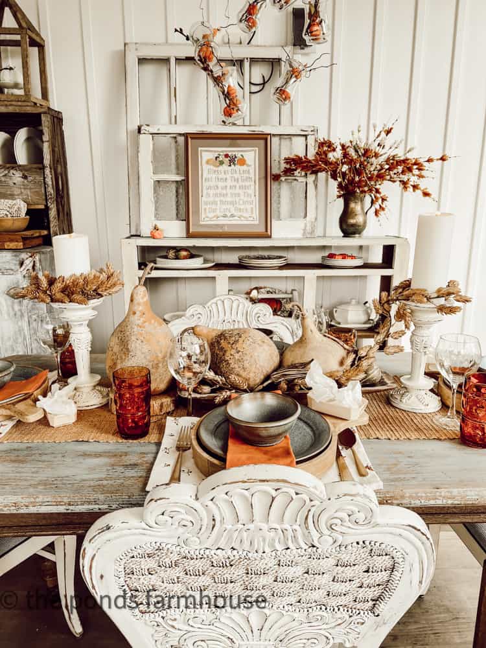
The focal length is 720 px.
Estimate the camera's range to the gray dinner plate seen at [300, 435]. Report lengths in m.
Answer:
1.48
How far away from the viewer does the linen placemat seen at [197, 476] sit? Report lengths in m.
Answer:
1.42
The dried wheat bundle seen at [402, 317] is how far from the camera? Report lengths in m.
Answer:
1.72
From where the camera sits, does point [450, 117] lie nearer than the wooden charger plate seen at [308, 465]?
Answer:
no
